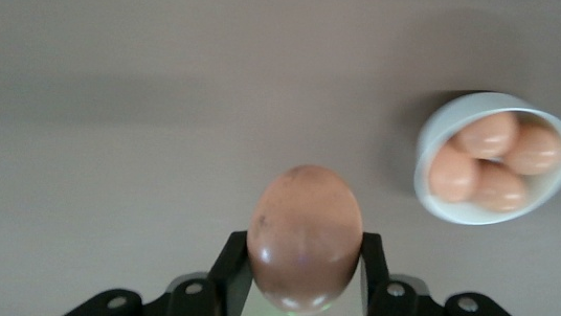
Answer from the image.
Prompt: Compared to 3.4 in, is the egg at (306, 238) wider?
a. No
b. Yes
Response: a

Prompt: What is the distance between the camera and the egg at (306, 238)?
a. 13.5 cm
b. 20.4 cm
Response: a

